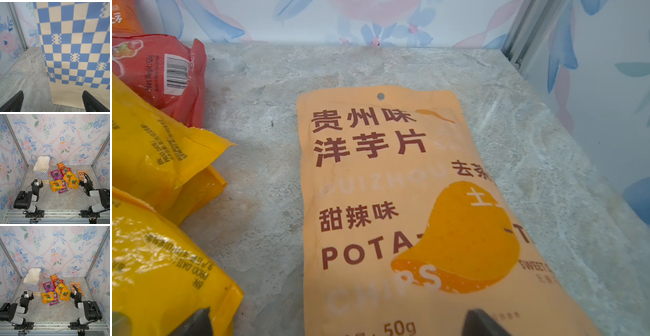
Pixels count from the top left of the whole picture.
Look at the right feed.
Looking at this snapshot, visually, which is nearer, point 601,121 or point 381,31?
point 601,121

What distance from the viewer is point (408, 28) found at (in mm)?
432

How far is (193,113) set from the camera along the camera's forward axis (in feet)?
0.688

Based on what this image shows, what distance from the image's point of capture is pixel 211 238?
0.567 ft

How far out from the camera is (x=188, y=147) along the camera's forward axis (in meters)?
0.152

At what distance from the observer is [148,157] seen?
13.4cm

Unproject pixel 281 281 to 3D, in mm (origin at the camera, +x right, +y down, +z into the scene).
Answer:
(-65, 68, 163)

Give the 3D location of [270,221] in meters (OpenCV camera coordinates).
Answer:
(-0.083, 0.037, 0.189)

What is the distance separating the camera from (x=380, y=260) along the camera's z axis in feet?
0.477

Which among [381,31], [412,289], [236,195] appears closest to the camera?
[412,289]

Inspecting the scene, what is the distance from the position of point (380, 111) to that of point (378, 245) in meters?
0.125

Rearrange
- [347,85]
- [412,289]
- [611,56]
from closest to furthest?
1. [412,289]
2. [347,85]
3. [611,56]

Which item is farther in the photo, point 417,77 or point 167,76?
point 417,77

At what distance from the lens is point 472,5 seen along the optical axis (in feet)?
1.414

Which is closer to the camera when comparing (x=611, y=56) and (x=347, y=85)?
(x=347, y=85)

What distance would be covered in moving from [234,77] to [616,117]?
0.434 metres

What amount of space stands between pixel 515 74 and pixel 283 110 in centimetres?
31.3

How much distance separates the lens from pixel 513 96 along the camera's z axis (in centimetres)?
35.5

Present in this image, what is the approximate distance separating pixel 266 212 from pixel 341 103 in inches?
4.54

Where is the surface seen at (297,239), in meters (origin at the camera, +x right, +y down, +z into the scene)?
(-0.061, 0.047, 0.183)

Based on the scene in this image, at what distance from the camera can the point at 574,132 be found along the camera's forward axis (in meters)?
0.380

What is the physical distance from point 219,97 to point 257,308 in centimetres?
21.6

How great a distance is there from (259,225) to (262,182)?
39 mm
